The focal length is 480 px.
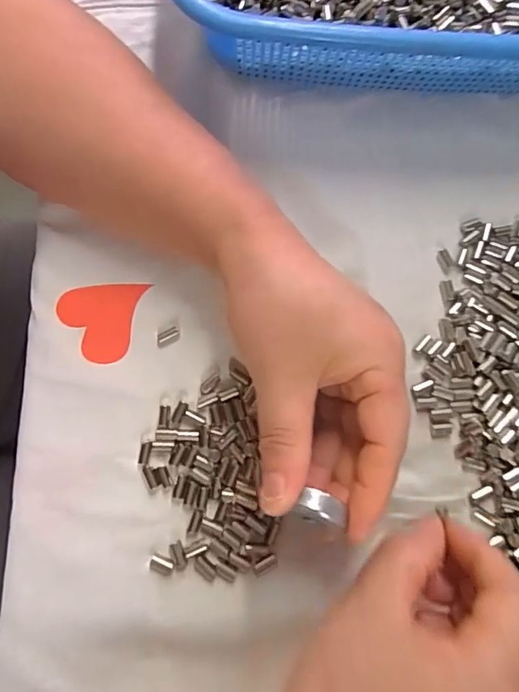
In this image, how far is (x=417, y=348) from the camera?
0.262m

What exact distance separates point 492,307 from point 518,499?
0.093m

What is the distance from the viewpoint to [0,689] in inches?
9.97

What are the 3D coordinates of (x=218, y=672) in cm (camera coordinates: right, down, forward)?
(-1.9, 14.2, 25.7)

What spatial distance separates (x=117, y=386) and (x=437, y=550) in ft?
0.535

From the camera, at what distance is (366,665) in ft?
0.623

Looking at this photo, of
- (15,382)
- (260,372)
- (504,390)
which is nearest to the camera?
(260,372)

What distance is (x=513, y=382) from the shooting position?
25.5cm

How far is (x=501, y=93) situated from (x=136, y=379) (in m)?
0.265

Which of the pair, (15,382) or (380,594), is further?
(15,382)

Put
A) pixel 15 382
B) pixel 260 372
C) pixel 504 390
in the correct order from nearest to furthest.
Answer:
pixel 260 372, pixel 504 390, pixel 15 382

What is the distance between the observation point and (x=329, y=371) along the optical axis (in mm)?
198

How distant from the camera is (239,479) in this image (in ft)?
0.841

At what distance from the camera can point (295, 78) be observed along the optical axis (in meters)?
0.252

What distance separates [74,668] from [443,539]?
0.176 metres

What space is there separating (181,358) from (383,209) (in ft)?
0.457

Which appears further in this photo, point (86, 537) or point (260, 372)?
point (86, 537)

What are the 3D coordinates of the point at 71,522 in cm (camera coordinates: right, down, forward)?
(-9.1, 7.9, 25.7)

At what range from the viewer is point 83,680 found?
0.256m

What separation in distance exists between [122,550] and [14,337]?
0.255 m

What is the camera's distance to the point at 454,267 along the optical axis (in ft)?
0.863

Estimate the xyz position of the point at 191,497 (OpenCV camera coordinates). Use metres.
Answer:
(-0.033, 0.068, 0.257)
